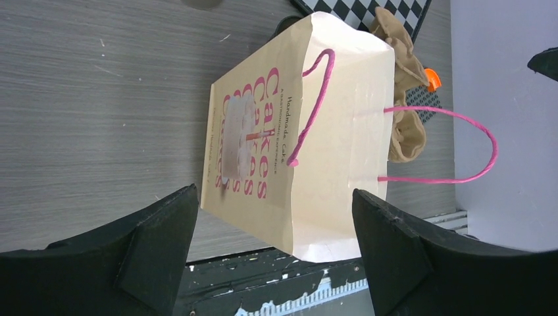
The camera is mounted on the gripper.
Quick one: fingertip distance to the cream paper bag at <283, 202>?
9.6 cm.
